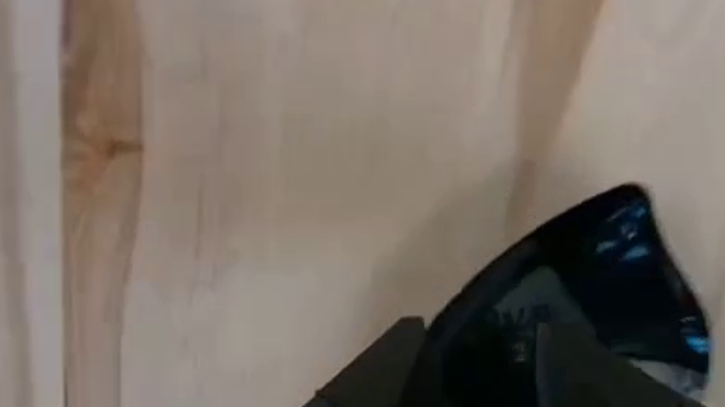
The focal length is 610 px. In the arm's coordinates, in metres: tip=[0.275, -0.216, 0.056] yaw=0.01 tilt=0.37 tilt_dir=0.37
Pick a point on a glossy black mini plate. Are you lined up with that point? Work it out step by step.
Glossy black mini plate: pixel (615, 269)
Where the gripper would land: (408, 278)
Offset right in the image ≈ 0.050 m
Offset up in the image ≈ 0.002 m
Image right, in the arm's axes = (cos(yaw), sin(yaw)) = (cos(0.01), sin(0.01)) = (1.000, 0.010)
Image up, in the arm's axes = (-sin(yaw), cos(yaw)) = (-0.010, 1.000)
Move = offset right × image right + offset up × image up = 0.050 × (1.000, 0.010) + 0.002 × (-0.010, 1.000) = (0.050, 0.003) m
Target = tip + move = (0.275, -0.216) + (0.050, 0.003) = (0.325, -0.213) m
Distance to move = √(0.050² + 0.003²) = 0.050 m
Lined up (within 0.02 m)? 0.050 ≥ 0.02, so no
